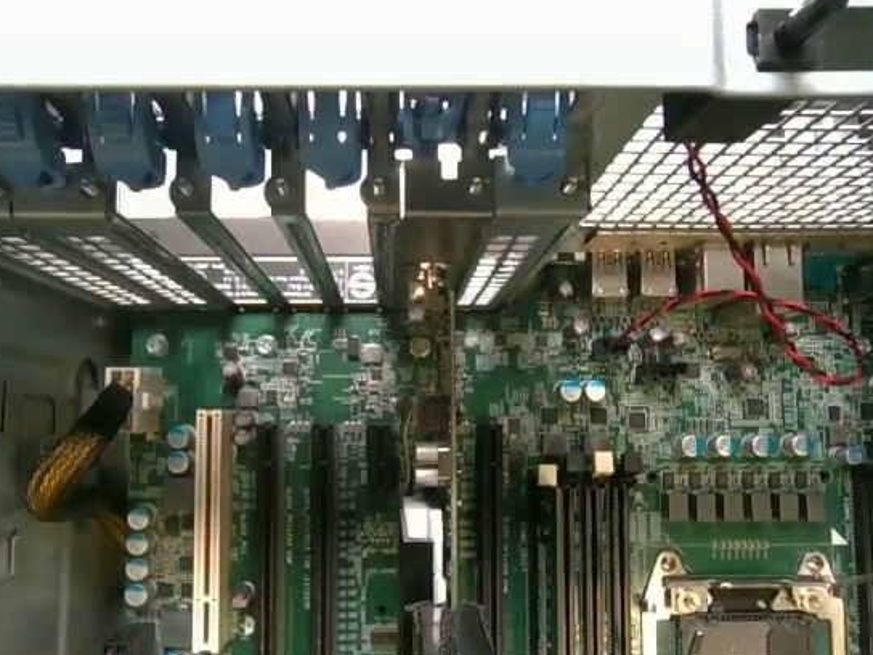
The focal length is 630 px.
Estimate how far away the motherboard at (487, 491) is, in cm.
24.0
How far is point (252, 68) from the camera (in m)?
0.093
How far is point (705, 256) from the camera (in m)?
0.217
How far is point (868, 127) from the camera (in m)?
0.137
